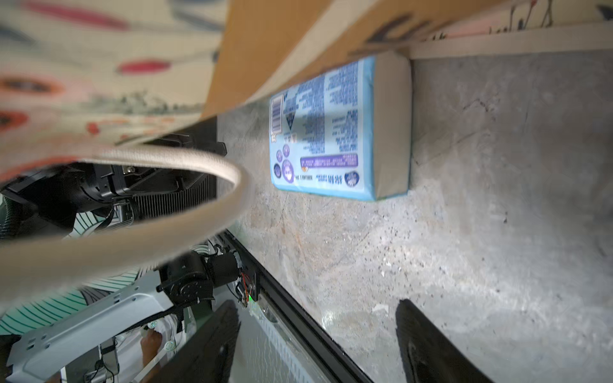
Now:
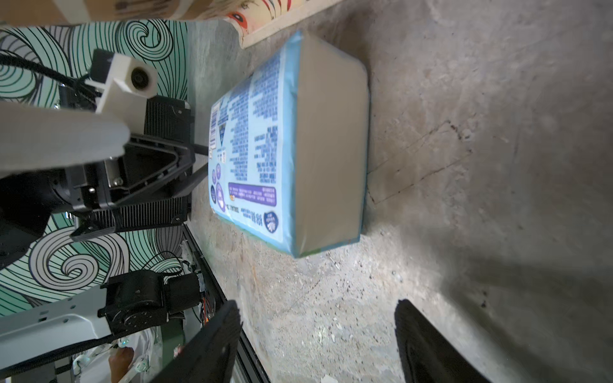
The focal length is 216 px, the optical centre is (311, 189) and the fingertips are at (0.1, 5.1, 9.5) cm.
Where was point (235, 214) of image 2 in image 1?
[306, 182]
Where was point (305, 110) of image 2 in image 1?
[379, 97]
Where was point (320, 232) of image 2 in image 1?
[387, 184]
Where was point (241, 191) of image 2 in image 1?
[317, 162]
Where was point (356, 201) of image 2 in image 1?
[405, 164]
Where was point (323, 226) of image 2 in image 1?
[388, 180]
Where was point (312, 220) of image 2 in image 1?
[382, 176]
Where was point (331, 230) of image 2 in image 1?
[392, 183]
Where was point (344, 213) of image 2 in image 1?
[399, 172]
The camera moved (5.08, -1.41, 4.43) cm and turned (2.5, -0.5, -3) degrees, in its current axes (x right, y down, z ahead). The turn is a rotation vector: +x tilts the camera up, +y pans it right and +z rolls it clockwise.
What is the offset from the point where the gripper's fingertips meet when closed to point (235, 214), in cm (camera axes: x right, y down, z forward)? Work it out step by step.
In image 1: (306, 182)
Lens distortion: small
Without the rotation = (306, 182) rotated by (-2.5, 0.5, 3) degrees = (308, 191)
Parallax in x = 308 - 235 = 73 px
Pixels from centre = 308 - 311 = -3 px
Depth = (focal length · move right - pixels from centre · move ahead) / parallax = (216 · 5.08 - (-3) · 4.43) / 73 = (1097.28 - (-13.29)) / 73 = 1110.57 / 73 = 15.2 cm
Right of the camera ≈ -5.4 cm
Down from the camera ≈ 1.6 cm
From the fingertips = (right, down, depth) - fingertips = (-5.4, 1.6, 15.2) - (0.1, 5.1, 9.5) = (-5.5, -3.5, 5.7) cm
Between the fingers? no
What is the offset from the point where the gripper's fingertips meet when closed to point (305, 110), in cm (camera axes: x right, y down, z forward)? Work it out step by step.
In image 1: (379, 97)
Lens distortion: small
Without the rotation = (379, 97) rotated by (-2.5, 0.5, 3) degrees = (384, 111)
Parallax in x = 384 - 305 = 79 px
Pixels from centre = 384 - 311 = 73 px
Depth = (focal length · move right - pixels from centre · move ahead) / parallax = (216 · 5.08 - 73 · 4.43) / 79 = (1097.28 - 323.39) / 79 = 773.89 / 79 = 9.8 cm
Right of the camera ≈ -0.3 cm
Down from the camera ≈ -3.3 cm
From the fingertips = (right, down, depth) - fingertips = (-0.3, -3.3, 9.8) - (0.1, 5.1, 9.5) = (-0.4, -8.4, 0.3) cm
Between the fingers? no
